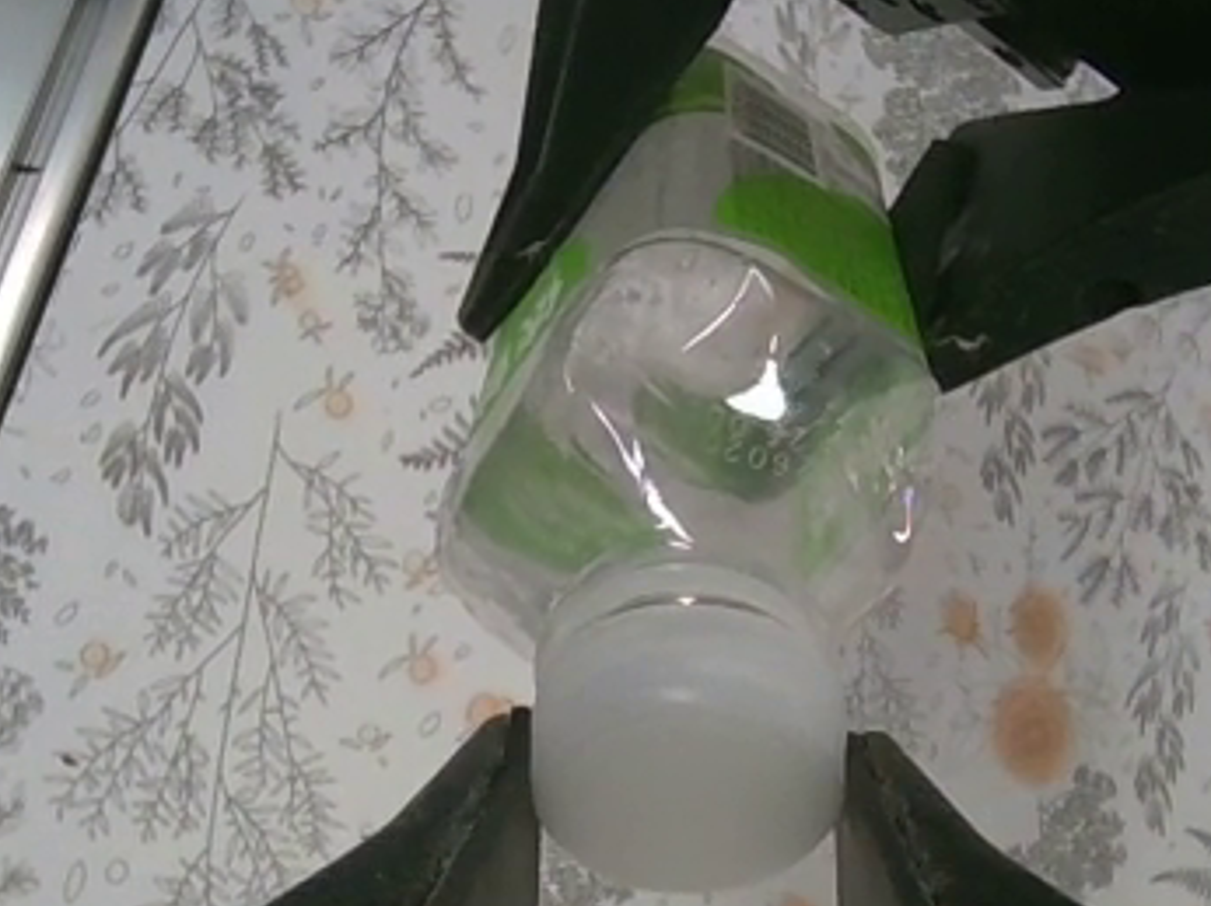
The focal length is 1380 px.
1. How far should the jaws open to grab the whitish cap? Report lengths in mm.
33
